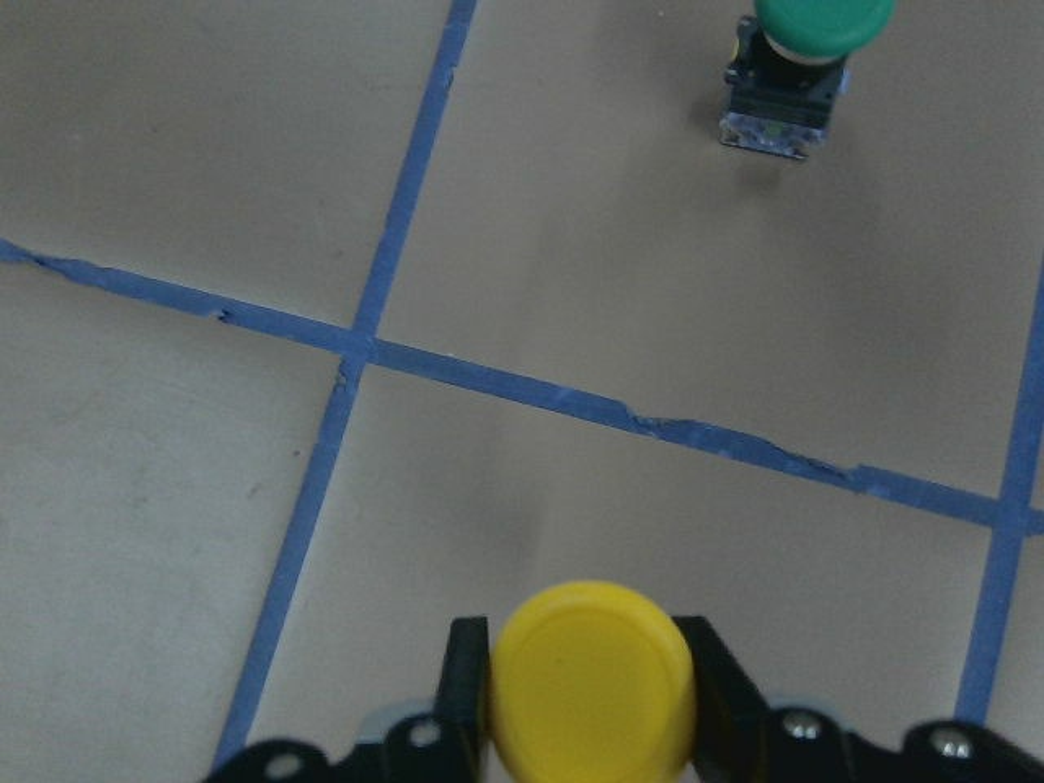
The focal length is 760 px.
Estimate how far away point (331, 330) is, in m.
0.293
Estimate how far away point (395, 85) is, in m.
0.304
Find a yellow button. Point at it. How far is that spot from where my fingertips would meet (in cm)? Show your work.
Where the fingertips would meet: at (581, 664), depth: about 16.0 cm
Yellow button: at (592, 681), depth: about 13.9 cm
Forward = object depth - fingertip depth = 13.9 - 16.0 = -2.1 cm
Right of the fingertips: about 0.1 cm
Down from the fingertips: about -0.5 cm
Distance = sqrt(forward^2 + right^2 + down^2) = sqrt((-2.1)^2 + 0.1^2 + (-0.5)^2) = 2.2 cm
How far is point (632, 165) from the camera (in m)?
0.287
